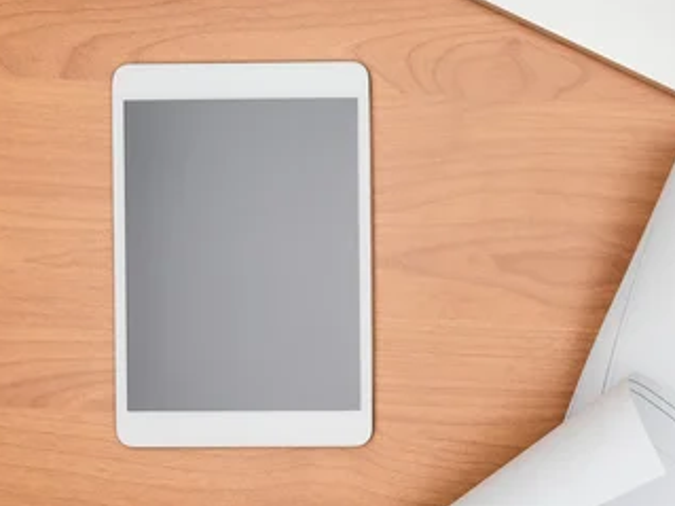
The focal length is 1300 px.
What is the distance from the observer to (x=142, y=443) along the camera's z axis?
72 cm

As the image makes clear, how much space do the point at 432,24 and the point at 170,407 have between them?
25 cm

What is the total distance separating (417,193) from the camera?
71 cm

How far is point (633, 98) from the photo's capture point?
701 millimetres

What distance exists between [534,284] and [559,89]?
0.11 m

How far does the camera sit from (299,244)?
2.33ft

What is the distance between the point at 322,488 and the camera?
2.35ft

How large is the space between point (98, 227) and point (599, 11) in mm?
297

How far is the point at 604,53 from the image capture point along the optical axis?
687 mm

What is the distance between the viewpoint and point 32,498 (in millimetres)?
726

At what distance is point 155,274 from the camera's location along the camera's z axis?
71 cm

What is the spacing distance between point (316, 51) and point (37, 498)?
0.29m

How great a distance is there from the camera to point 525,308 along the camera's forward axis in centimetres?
71

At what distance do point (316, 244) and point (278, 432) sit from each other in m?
0.10

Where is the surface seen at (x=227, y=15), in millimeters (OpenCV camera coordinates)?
(-61, -131, 715)

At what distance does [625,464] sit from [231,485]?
219 mm

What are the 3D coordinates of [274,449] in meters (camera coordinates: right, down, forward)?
(-0.03, 0.11, 0.72)

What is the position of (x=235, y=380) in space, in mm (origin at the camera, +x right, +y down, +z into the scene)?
(-55, 69, 712)
